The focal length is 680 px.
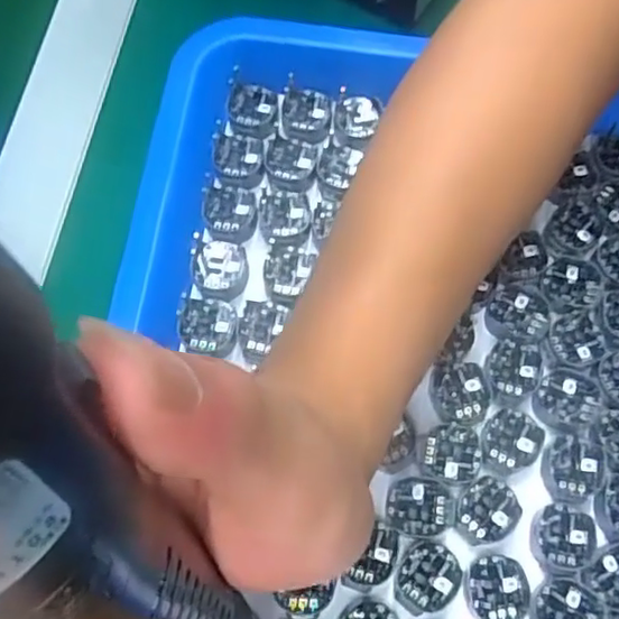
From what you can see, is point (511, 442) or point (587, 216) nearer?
point (511, 442)

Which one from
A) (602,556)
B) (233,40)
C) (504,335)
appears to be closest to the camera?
(602,556)

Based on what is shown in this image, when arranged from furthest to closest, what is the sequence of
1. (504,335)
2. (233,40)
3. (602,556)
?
1. (233,40)
2. (504,335)
3. (602,556)

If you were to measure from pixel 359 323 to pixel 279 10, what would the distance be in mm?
300

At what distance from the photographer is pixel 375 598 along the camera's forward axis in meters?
0.268

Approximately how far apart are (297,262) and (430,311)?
12.0cm

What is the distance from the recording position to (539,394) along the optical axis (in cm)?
29.6

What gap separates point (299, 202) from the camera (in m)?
0.330

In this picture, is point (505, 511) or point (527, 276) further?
point (527, 276)

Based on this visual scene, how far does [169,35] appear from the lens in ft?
1.564

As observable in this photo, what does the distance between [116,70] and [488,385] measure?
36.8 cm

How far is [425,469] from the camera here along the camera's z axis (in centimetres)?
28.5

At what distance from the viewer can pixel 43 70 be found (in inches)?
19.76

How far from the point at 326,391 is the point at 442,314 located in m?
0.057

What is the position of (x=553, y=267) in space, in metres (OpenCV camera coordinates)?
(0.116, -0.020, 0.316)

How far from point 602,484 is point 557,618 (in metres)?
0.058

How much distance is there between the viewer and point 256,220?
327mm

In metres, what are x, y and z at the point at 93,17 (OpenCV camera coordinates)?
(-0.143, -0.194, 0.473)

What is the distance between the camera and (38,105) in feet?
1.681

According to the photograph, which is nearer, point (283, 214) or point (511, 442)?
point (511, 442)

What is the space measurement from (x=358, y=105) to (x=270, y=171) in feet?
0.190

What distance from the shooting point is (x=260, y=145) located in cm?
34.0

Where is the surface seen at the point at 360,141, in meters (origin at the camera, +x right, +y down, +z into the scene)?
(0.026, -0.083, 0.341)
